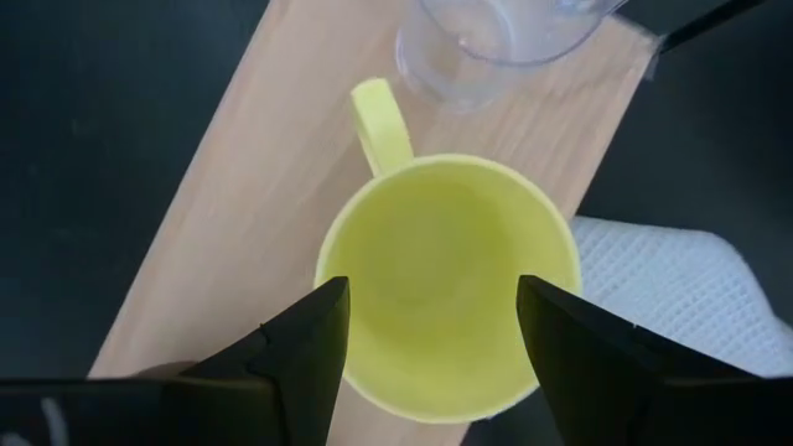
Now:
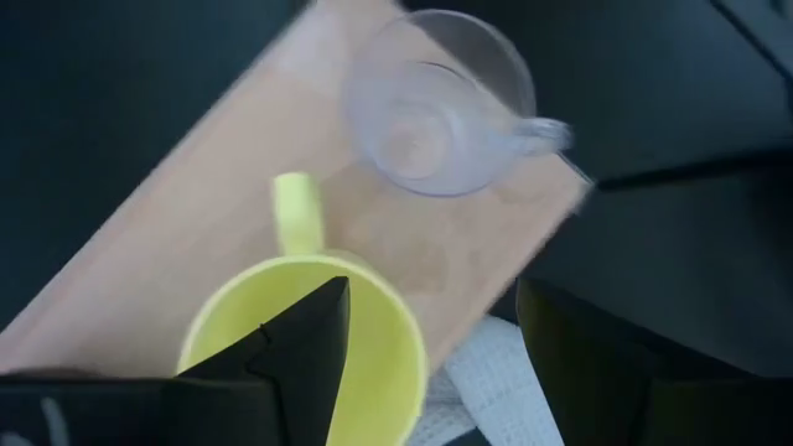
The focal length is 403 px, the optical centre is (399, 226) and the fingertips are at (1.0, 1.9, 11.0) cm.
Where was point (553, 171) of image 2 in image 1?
[616, 38]
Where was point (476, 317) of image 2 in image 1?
[570, 215]
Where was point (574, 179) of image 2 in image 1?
[639, 41]
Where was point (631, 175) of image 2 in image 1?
[703, 15]
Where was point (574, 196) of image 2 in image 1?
[643, 60]
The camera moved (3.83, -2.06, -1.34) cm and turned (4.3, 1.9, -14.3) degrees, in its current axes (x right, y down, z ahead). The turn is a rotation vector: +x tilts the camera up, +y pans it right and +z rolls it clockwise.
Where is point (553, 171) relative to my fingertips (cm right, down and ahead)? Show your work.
Same point in image 1: (616, 38)
Lens distortion: small
With the camera's turn undone = (616, 38) rotated by (-4.3, -1.9, 14.3) degrees = (628, 131)
Shift in x = 628 − 553 = 75 px
Pixels from centre = 628 − 399 = 229 px
Depth = (focal length × move right − pixels from centre × move ahead) / shift = (403 × 3.83 − 229 × (-1.34)) / 75 = (1543.49 − (-306.86)) / 75 = 1850.35 / 75 = 24.7 cm
Right of the camera = (x − centre x) × depth / focal length = (553 − 399) × 24.7 / 403 = 9.4 cm
Down from the camera = (y − centre y) × depth / focal length = (171 − 226) × 24.7 / 403 = -3.4 cm
Offset = (right, down, depth) − fingertips = (9.4, -3.4, 24.7) − (1.0, 1.9, 11.0) = (8.4, -5.3, 13.7) cm
Between the fingers? no
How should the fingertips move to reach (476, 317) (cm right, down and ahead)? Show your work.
Same point in image 1: (570, 215)
Lens distortion: small
With the camera's turn undone = (570, 215) rotated by (-4.3, -1.9, 14.3) degrees = (549, 285)
Shift in x = 549 − 476 = 73 px
Pixels from centre = 549 − 399 = 150 px
Depth = (focal length × move right − pixels from centre × move ahead) / shift = (403 × 3.83 − 150 × (-1.34)) / 73 = (1543.49 − (-201)) / 73 = 1744.49 / 73 = 23.9 cm
Right of the camera = (x − centre x) × depth / focal length = (476 − 399) × 23.9 / 403 = 4.6 cm
Down from the camera = (y − centre y) × depth / focal length = (317 − 226) × 23.9 / 403 = 5.4 cm
Offset = (right, down, depth) − fingertips = (4.6, 5.4, 23.9) − (1.0, 1.9, 11.0) = (3.6, 3.5, 12.9) cm
Between the fingers? no
